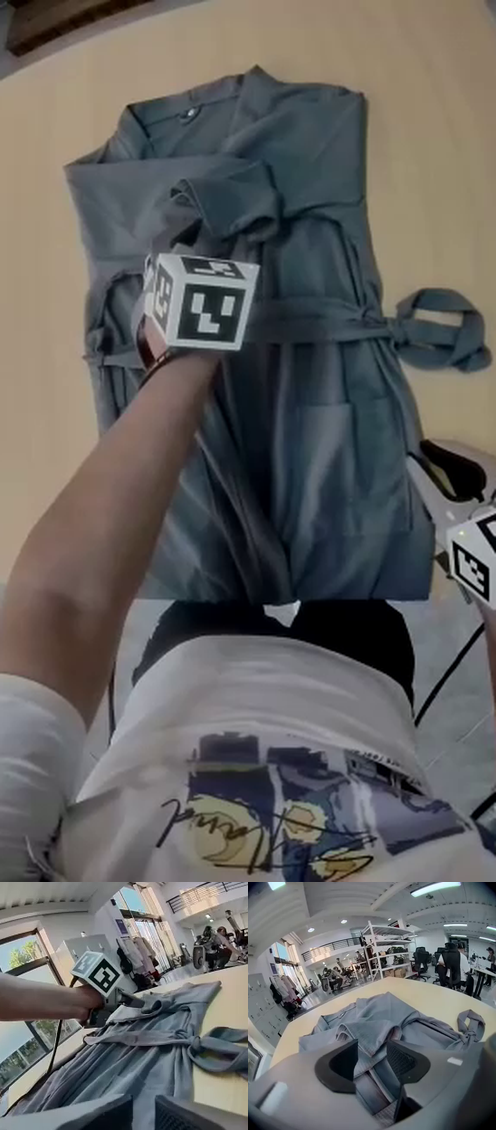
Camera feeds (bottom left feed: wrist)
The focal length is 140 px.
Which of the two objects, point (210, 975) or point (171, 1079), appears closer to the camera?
point (171, 1079)

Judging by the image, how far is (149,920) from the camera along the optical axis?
536.0 centimetres

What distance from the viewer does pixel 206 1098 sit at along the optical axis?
0.382 ft

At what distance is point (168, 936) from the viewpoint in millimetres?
5893

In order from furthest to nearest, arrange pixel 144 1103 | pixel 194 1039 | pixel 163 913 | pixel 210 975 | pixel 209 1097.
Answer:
pixel 163 913 → pixel 210 975 → pixel 194 1039 → pixel 144 1103 → pixel 209 1097

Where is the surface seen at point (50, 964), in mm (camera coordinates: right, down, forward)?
(-1421, -833, 2528)

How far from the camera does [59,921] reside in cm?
248.7

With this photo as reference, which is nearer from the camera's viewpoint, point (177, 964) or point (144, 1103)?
point (144, 1103)

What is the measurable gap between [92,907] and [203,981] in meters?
3.41

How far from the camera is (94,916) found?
310.5 cm

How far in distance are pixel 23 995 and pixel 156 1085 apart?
0.25m

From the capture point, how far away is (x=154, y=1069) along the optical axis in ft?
0.65

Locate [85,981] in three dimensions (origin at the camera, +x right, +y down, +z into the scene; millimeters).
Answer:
(-74, -48, 264)

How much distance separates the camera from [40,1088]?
12.34 inches

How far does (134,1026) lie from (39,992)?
0.27m

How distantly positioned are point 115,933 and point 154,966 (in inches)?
53.67

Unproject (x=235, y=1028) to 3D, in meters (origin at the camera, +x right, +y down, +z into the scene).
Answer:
(0.202, 0.034, 0.197)

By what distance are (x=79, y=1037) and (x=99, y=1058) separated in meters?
0.39

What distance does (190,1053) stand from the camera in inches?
6.99

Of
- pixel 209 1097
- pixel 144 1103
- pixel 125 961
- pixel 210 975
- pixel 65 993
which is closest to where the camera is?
pixel 209 1097

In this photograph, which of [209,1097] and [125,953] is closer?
[209,1097]

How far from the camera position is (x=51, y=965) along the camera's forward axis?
2.53m

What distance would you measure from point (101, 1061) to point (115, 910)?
444.5 centimetres
